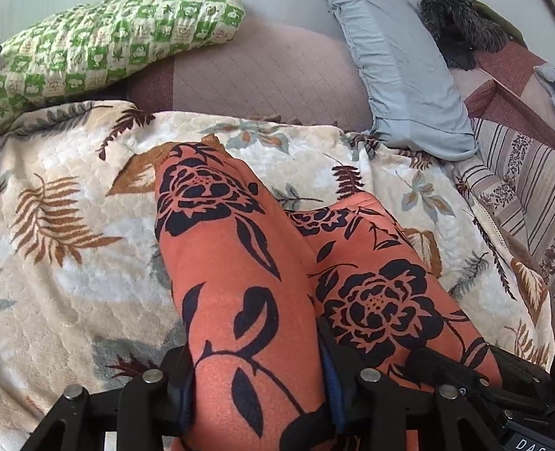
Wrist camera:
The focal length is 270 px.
Could you figure out which of the orange garment near (241, 286) and the leaf-print blanket near (50, 233) is farther away? Reply in plain English.
It would be the leaf-print blanket.
Could you figure out which of the grey-blue pillow near (396, 64) and the green checked pillow near (103, 51) is farther away? Reply in plain English.
It would be the grey-blue pillow.
Could you figure out which of the spot at pixel (290, 293) and the spot at pixel (31, 281) is farther away? Reply in plain English.
It would be the spot at pixel (31, 281).
Could you figure out which of the spot at pixel (430, 375) and the spot at pixel (215, 326) is farther away? Reply in plain English.
It would be the spot at pixel (430, 375).
Could you figure out which of the spot at pixel (186, 404) and the spot at pixel (73, 213) is farther away? Reply in plain English.
It would be the spot at pixel (73, 213).
i need the depth for the spot at pixel (275, 336)
Round it. Reply in plain English.
It's 0.09 m away.
Judging from the image, how far is the grey-blue pillow near (396, 64) from the spot at pixel (215, 326)? Round it. Reply in plain English.
My estimate is 0.62 m.
